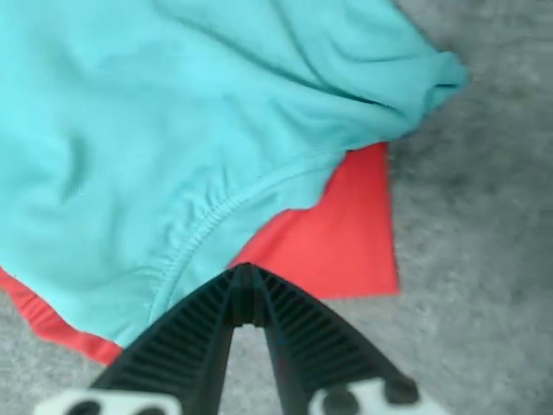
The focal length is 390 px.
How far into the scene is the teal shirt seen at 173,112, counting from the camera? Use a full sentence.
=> The distance from the camera to the teal shirt seen at 173,112 comes out to 201 mm.
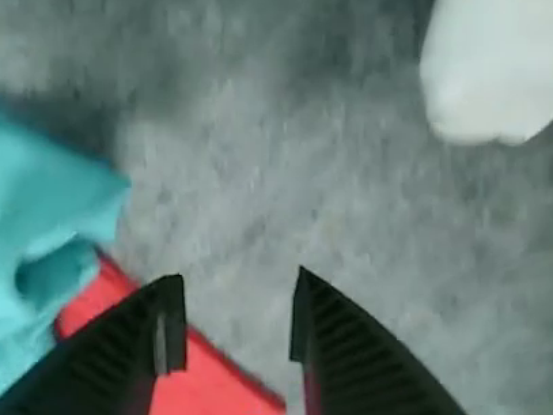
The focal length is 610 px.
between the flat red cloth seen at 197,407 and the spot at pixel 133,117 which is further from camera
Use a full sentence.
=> Of the two, the flat red cloth seen at 197,407 and the spot at pixel 133,117, the farther is the flat red cloth seen at 197,407.
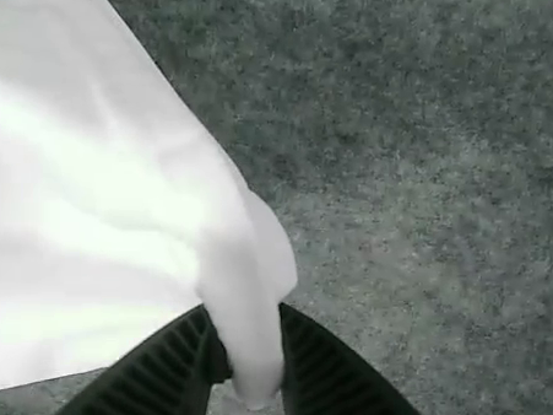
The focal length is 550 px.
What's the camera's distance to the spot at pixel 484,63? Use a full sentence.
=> The spot at pixel 484,63 is at a depth of 203 mm.
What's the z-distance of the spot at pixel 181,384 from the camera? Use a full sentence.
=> The distance from the camera to the spot at pixel 181,384 is 102 mm.
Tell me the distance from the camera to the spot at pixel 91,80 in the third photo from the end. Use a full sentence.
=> The picture puts the spot at pixel 91,80 in the third photo from the end at a depth of 195 mm.
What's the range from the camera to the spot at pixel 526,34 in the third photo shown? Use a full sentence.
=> In camera coordinates, the spot at pixel 526,34 in the third photo shown has a depth of 201 mm.
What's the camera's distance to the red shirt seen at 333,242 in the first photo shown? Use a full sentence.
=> The picture puts the red shirt seen at 333,242 in the first photo shown at a depth of 210 mm.
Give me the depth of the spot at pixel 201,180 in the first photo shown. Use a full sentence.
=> Relative to the camera, the spot at pixel 201,180 in the first photo shown sits at a depth of 206 mm.
